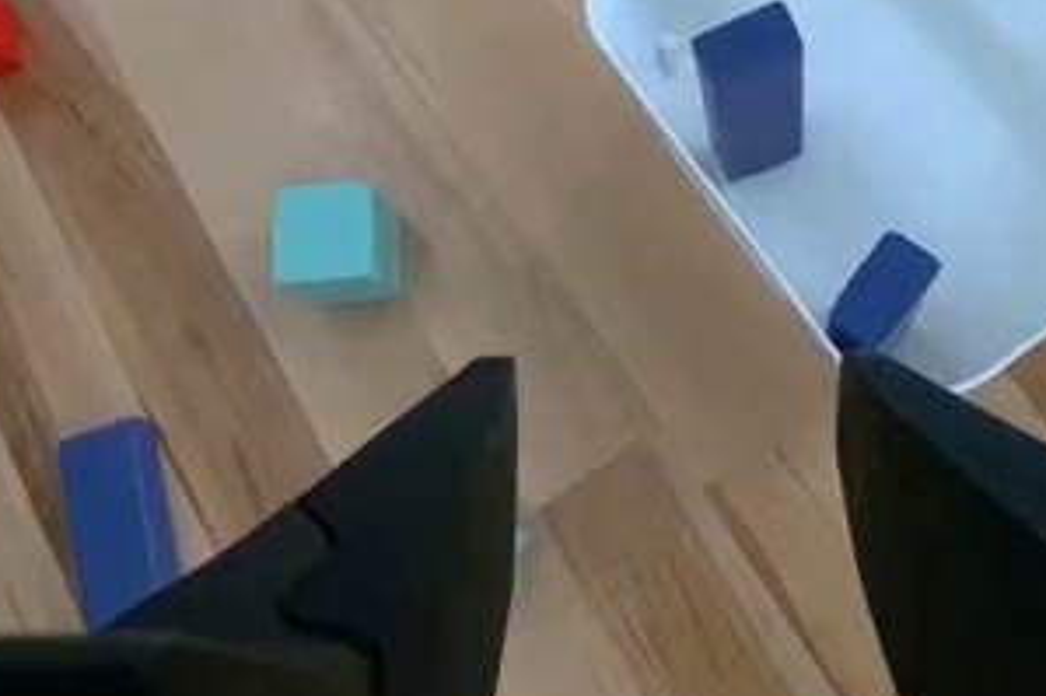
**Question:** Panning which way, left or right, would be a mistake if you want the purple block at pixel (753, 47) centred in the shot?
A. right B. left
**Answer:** B

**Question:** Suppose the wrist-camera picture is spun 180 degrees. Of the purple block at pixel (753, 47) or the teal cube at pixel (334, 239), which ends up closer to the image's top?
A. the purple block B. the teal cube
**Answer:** B

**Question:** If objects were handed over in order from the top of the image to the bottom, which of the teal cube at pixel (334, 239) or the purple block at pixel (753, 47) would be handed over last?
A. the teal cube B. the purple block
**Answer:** A

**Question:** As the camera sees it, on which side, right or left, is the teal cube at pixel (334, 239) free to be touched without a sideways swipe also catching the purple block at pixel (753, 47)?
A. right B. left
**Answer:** B

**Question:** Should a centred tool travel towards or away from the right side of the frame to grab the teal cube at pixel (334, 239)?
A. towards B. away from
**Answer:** B

